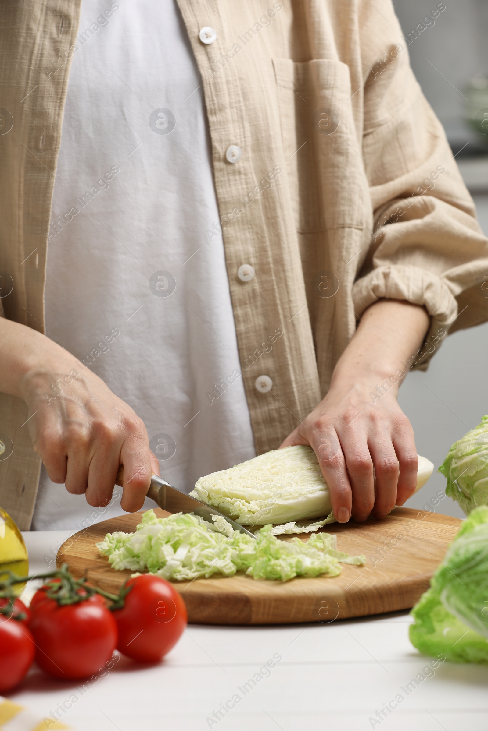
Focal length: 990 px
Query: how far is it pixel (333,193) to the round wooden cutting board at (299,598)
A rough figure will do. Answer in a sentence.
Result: My estimate is 50 cm.
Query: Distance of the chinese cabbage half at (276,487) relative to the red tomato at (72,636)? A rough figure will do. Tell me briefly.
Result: Approximately 32 cm.
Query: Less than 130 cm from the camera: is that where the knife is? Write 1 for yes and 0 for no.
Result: 1
